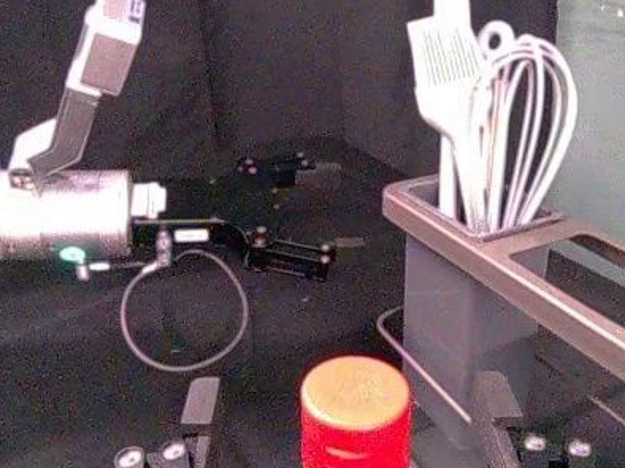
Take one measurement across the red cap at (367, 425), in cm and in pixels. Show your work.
Physical span ≈ 2.7 cm
Edges: (302, 425), (408, 425)
Span in pixels = 408 − 302 = 106 px
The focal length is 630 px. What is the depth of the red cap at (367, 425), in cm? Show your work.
Distance from the camera = focal length × physical span ÷ span in pixels = 630 × 2.7 ÷ 106 = 16.0 cm
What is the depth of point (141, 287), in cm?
53.6
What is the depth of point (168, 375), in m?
0.428
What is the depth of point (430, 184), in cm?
31.8
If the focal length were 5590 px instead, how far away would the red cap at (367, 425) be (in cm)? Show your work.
Distance from the camera = focal length × physical span ÷ span in pixels = 5590 × 2.7 ÷ 106 = 142.4 cm
